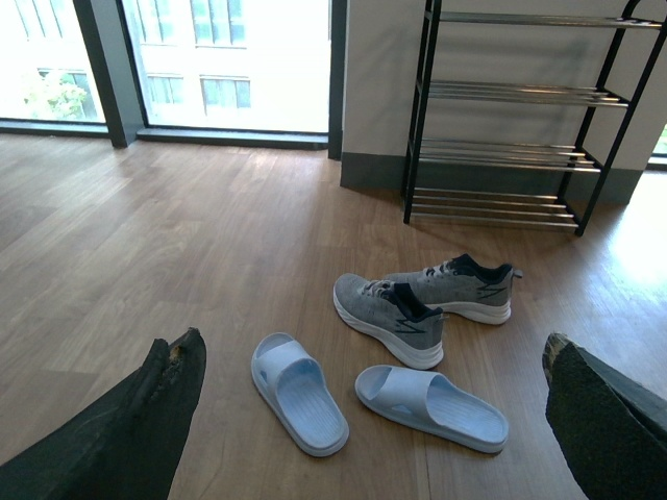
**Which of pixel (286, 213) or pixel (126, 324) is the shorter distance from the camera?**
I'd say pixel (126, 324).

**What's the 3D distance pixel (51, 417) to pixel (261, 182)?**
Estimated: 92.9 cm.

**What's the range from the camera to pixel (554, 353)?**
Estimated at 9.4 cm.

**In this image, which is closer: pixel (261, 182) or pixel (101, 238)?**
Pixel (101, 238), it seems.

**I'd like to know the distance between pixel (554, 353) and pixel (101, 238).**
120.6 cm or so.

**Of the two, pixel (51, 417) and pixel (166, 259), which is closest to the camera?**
Pixel (51, 417) sits closer.

